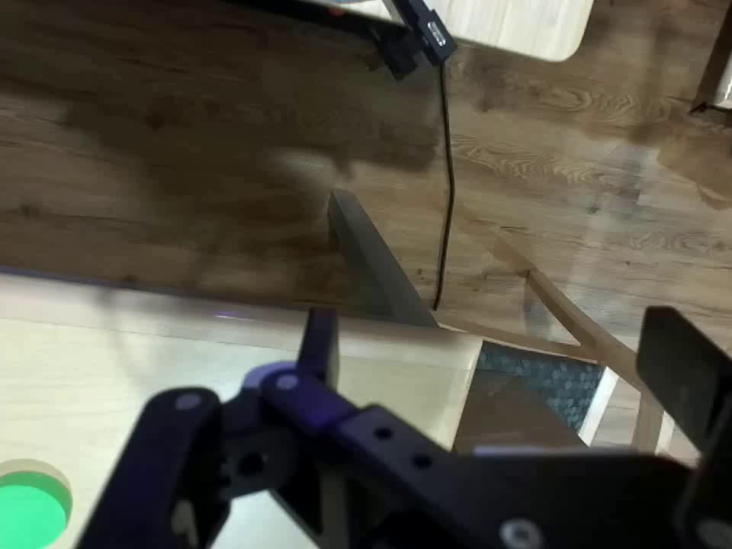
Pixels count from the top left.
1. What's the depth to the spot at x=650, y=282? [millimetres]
It's 1469 mm away.
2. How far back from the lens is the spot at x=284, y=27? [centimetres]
I'd say 113.9 cm.
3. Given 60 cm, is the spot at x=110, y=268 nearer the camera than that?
no
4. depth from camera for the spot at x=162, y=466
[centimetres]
9.1 cm, roughly.
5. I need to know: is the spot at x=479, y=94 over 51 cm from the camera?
yes
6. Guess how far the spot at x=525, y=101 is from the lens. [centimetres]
It's roughly 125.3 cm from the lens.
